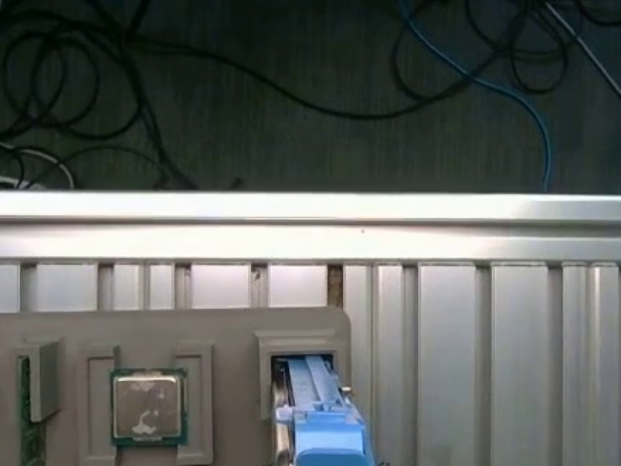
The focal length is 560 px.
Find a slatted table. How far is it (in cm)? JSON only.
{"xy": [545, 354], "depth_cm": 30.1}
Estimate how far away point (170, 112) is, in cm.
111.2
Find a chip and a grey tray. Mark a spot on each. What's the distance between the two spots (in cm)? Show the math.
Chip: at (149, 405), depth ≈ 27.0 cm
Grey tray: at (220, 339), depth ≈ 28.5 cm
Gap across the image ≈ 4.5 cm
Depth gap = 28.5 - 27.0 = 1.5 cm
Straight-line distance = √(gap across the image² + depth gap²) = √(4.5² + 1.5²) = 4.7 cm
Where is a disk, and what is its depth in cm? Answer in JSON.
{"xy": [331, 445], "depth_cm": 13.5}
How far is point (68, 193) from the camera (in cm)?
28.0
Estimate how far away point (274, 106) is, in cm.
112.2
